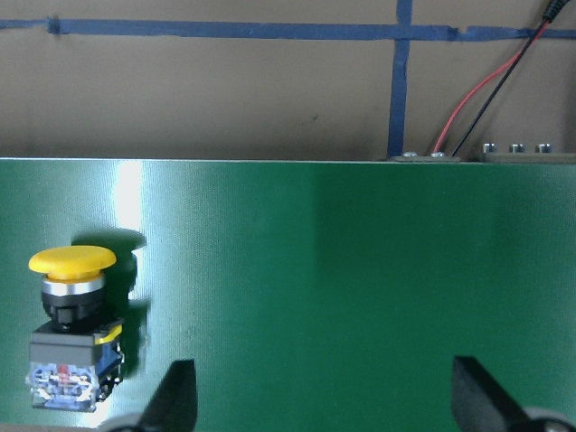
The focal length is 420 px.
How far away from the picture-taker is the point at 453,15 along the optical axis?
10.90 inches

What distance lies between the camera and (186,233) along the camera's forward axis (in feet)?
0.75

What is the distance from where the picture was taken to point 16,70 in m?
0.29

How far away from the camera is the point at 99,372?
0.697 feet

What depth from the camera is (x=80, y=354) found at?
20.8 centimetres

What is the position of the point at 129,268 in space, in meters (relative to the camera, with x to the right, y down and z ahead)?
(-0.087, 0.029, 0.231)

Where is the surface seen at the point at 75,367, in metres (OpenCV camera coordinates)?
(-0.105, 0.075, 0.209)

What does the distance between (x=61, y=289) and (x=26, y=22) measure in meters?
0.20

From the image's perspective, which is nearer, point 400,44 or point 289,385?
point 289,385

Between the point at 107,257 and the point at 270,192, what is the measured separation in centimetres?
9.4

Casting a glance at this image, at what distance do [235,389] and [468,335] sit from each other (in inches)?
5.12

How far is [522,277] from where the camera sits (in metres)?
0.22

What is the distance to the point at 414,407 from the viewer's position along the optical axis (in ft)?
0.75

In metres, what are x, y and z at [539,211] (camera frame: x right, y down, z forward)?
(0.131, -0.003, 0.218)

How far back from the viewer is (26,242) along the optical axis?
9.17 inches

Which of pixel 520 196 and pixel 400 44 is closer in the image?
pixel 520 196

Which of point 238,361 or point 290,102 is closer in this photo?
point 238,361

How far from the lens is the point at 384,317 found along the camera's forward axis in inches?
8.91

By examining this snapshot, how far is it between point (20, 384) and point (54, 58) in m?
0.21

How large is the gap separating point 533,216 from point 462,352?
81mm
